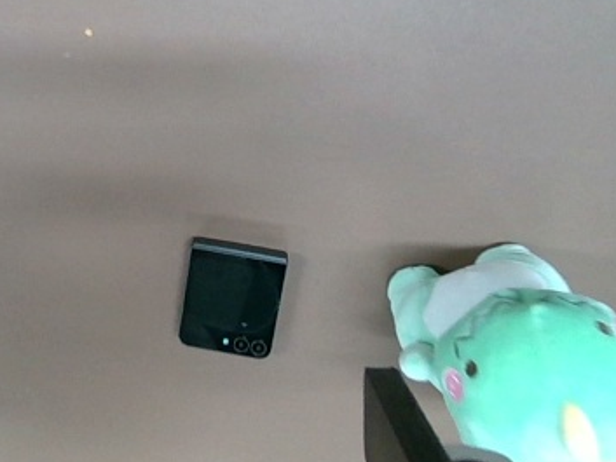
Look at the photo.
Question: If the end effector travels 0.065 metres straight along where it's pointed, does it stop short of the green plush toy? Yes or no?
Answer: Yes.

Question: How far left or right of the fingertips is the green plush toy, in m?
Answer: Right by 0.167 metres.

